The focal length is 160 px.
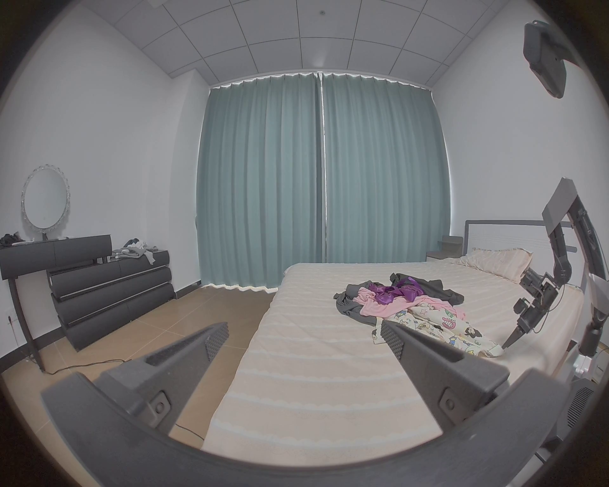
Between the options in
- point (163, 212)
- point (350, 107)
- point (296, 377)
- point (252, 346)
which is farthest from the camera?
point (350, 107)

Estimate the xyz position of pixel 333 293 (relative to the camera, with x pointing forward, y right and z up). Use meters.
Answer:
(0.819, 0.152, -0.258)

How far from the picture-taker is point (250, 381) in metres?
0.30

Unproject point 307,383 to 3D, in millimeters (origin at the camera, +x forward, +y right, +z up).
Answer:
(299, 10, -315)

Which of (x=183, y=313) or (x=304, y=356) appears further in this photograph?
(x=183, y=313)

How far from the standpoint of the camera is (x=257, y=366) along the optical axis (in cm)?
34.9

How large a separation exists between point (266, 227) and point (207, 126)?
5.445ft

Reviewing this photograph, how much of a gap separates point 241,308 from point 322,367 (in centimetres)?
134.0

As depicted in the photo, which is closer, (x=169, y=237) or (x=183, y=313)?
(x=183, y=313)

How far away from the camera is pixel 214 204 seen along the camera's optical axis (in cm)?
185.4

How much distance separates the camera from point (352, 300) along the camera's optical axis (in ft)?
2.08

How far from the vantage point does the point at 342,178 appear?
1.74m

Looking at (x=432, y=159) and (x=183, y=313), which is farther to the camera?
(x=432, y=159)

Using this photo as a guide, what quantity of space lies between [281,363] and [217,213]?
192.8cm

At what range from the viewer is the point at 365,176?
1.73 metres

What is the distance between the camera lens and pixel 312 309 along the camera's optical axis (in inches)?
26.16

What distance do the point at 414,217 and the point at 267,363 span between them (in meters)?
2.09

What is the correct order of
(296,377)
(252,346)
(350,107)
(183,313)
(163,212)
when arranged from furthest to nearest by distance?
(350,107)
(163,212)
(183,313)
(252,346)
(296,377)

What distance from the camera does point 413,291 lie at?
22.58 inches

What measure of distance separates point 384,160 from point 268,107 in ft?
5.18

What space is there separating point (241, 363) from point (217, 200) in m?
1.93

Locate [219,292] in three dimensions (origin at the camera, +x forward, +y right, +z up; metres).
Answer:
(1.842, -1.027, -0.608)

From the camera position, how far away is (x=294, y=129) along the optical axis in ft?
5.61
